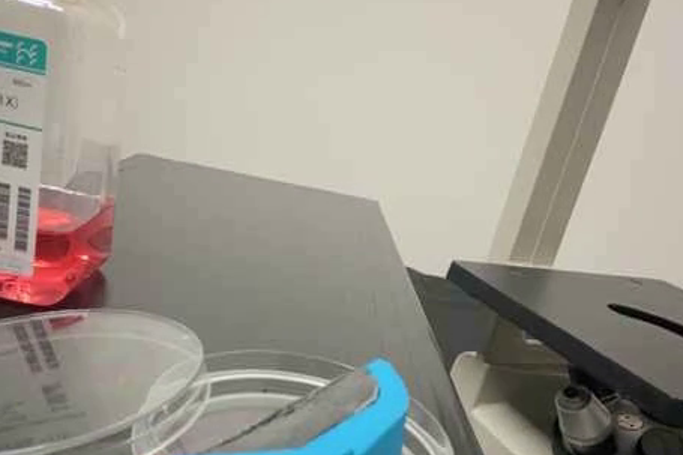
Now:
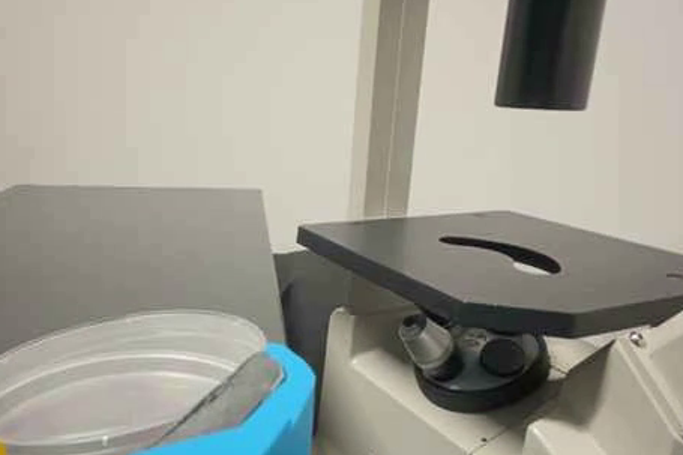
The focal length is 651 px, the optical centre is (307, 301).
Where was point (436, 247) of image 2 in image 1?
[606, 314]
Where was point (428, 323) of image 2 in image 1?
[592, 398]
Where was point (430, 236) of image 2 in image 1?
[596, 299]
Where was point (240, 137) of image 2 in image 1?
[347, 138]
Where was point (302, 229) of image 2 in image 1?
[456, 265]
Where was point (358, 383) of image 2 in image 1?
[482, 437]
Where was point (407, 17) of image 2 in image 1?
[608, 60]
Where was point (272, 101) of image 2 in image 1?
[387, 107]
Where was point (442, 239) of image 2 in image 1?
[610, 306]
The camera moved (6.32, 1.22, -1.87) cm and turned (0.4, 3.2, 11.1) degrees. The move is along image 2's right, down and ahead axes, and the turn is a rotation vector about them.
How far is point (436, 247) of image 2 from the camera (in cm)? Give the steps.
Match in image 1: (606, 314)
Lens distortion: small
Corrected for the turn = (606, 314) rotated by (-0.4, -3.2, -11.1) degrees = (561, 265)
Shift in x = 561 − 436 = 125 px
Pixels from centre = 561 − 307 = 254 px
Depth = (focal length × move right − pixels from centre × move ahead) / shift = (651 × 6.32 − 254 × (-1.87)) / 125 = (4114.32 − (-474.98)) / 125 = 4589.3 / 125 = 36.7 cm
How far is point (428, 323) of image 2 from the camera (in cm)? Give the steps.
Match in image 1: (592, 398)
Lens distortion: small
Corrected for the turn = (592, 398) rotated by (-0.4, -3.2, -11.1) degrees = (563, 348)
Shift in x = 563 − 428 = 135 px
Pixels from centre = 563 − 307 = 256 px
Depth = (focal length × move right − pixels from centre × move ahead) / shift = (651 × 6.32 − 256 × (-1.87)) / 135 = (4114.32 − (-478.72)) / 135 = 4593.04 / 135 = 34.0 cm
